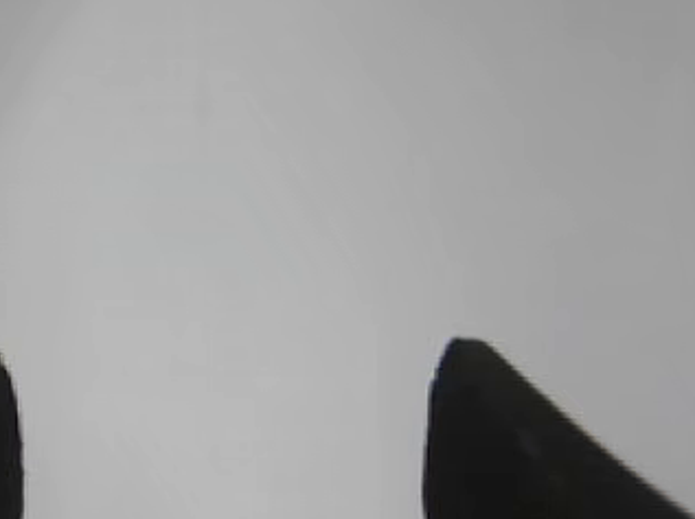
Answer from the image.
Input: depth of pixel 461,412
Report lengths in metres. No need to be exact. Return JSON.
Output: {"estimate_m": 0.11}
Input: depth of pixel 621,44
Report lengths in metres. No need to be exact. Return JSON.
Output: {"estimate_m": 0.45}
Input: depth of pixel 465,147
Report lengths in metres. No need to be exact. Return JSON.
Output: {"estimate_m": 0.42}
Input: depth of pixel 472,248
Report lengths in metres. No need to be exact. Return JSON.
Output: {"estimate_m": 0.39}
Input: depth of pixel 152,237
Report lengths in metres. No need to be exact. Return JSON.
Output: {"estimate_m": 0.38}
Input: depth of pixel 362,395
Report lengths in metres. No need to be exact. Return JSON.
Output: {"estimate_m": 0.35}
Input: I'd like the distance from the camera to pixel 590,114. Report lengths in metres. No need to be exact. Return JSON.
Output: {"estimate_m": 0.43}
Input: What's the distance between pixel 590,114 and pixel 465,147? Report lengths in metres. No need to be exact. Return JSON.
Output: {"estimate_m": 0.05}
